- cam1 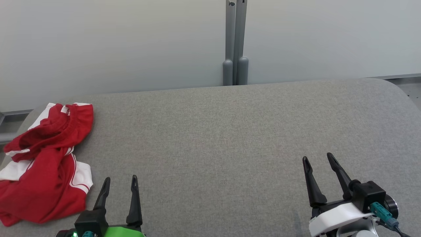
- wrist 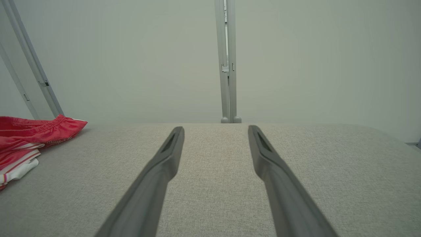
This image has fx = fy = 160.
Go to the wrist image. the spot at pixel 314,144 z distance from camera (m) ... 0.35
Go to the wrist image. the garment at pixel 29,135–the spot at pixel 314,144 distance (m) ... 0.69
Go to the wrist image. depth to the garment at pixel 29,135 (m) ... 0.39
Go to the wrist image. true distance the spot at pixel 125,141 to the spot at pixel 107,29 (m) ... 0.55
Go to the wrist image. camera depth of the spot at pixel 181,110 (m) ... 0.81
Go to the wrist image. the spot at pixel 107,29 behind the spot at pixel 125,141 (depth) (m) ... 0.25
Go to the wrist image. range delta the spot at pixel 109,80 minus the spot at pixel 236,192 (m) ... 0.54
